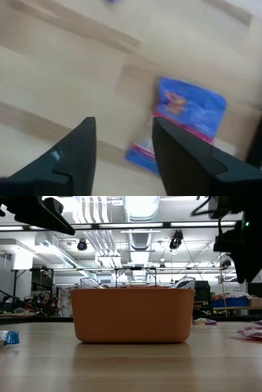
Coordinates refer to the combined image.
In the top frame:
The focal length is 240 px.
**aligned with the blue-purple wrapper at (190,108) within 3 cm?**
no

**After a 5 cm push forward along its pointing axis, is the end effector still shy of the blue-purple wrapper at (190,108)?**
yes

